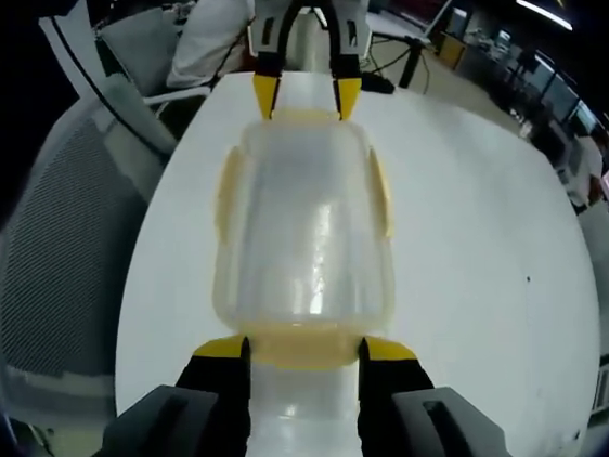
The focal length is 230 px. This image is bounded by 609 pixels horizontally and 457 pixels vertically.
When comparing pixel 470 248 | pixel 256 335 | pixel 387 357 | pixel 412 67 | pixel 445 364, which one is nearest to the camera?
pixel 387 357

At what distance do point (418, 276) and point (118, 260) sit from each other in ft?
1.232

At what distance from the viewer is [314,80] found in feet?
1.433

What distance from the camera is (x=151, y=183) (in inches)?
10.98

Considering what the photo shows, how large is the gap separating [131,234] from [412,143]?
1.518 ft

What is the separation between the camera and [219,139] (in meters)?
0.320

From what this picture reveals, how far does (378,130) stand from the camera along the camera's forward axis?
0.354 meters

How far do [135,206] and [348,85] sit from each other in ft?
0.989

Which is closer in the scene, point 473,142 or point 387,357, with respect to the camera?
point 387,357

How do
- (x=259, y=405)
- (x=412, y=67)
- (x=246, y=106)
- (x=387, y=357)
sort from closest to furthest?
(x=387, y=357) → (x=259, y=405) → (x=246, y=106) → (x=412, y=67)

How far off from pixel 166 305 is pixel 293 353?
0.165 metres

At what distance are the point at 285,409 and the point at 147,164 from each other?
353 millimetres

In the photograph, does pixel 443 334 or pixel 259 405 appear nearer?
pixel 259 405

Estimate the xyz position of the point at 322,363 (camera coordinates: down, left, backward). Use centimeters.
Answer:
(7.4, -1.0, -11.0)

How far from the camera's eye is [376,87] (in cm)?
42.4

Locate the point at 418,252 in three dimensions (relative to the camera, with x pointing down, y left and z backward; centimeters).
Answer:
(2.8, -13.5, -24.6)

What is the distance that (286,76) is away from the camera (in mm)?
443

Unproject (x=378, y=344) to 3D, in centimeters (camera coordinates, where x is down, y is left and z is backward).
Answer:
(5.5, -3.5, -9.5)

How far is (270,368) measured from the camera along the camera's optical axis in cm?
17.9

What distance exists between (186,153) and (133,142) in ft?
0.291

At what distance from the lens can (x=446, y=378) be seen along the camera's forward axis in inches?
6.85

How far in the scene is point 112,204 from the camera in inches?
8.62

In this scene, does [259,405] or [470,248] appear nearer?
[259,405]
